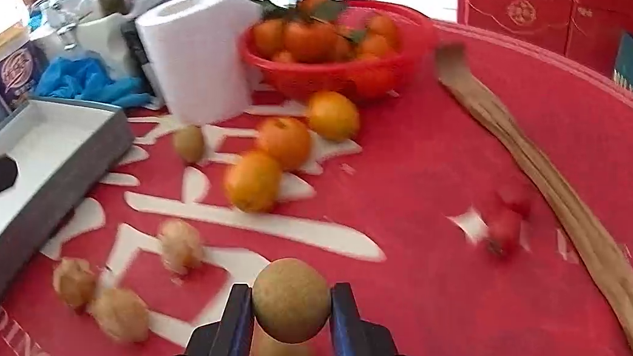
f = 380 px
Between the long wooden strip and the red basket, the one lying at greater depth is the red basket.
